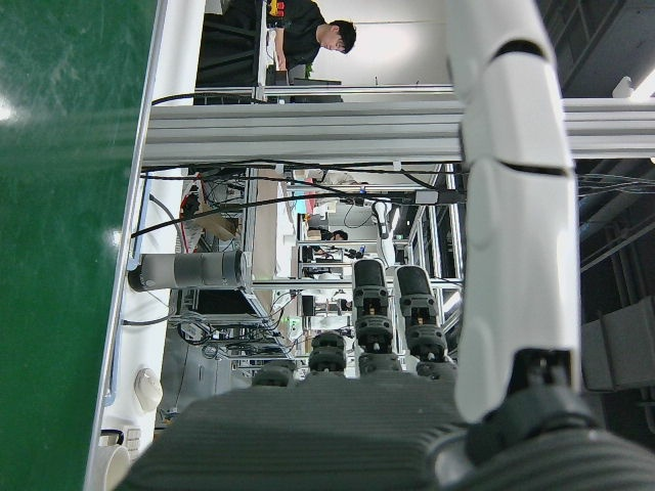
For the point at column 179, row 33 and the point at column 31, row 177, whose distance to the camera is larger?
the point at column 179, row 33

How far does the point at column 147, row 294 sit from the point at column 28, row 137? In inches, please.
35.2 inches

Estimate the distance between the camera and the point at column 22, row 51. In inches, please.
8.5 inches

